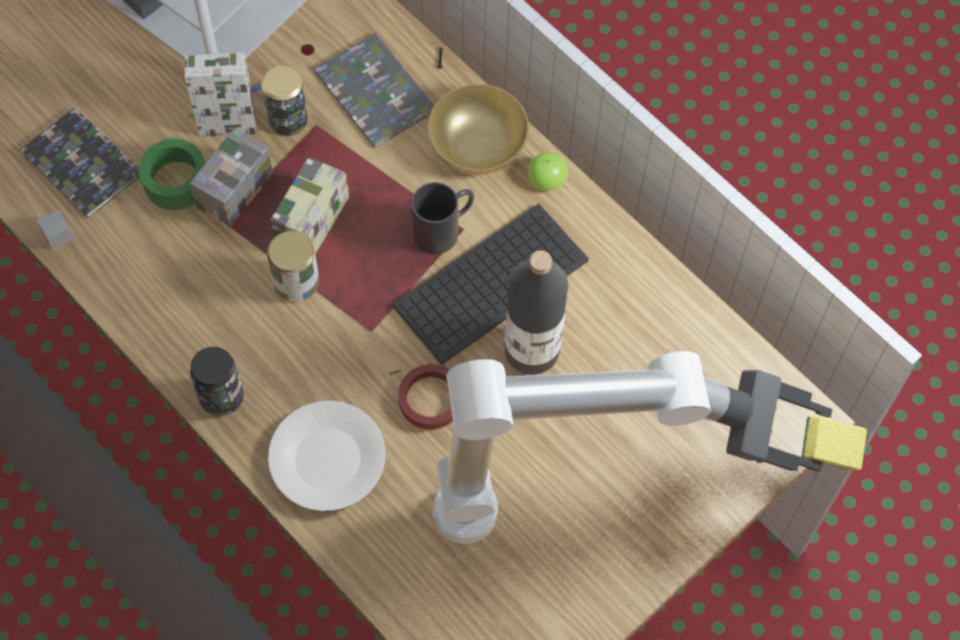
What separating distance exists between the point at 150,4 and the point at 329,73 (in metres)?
0.334

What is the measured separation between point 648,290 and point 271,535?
42.93 inches

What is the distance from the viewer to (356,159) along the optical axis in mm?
2907

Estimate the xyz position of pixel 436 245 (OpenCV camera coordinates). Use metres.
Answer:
(-0.070, -0.120, 2.805)

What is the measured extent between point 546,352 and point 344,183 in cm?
44.3

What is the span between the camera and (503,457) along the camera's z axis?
2.688 m

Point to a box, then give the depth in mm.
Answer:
(231, 177), 2793 mm

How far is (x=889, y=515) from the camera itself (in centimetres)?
354.2

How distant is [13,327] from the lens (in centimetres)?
369.4

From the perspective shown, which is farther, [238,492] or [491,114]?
[238,492]

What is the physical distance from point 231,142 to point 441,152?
345 mm

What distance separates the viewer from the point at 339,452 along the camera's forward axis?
2.684 metres

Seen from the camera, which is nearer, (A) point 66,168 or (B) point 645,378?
(B) point 645,378

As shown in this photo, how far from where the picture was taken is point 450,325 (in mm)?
2762

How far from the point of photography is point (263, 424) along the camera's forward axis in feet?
8.878

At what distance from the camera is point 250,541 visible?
350.1 cm

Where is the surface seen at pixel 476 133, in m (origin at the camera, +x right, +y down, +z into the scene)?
(-0.006, -0.313, 2.929)

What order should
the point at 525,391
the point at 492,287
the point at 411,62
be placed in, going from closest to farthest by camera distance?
the point at 525,391
the point at 492,287
the point at 411,62
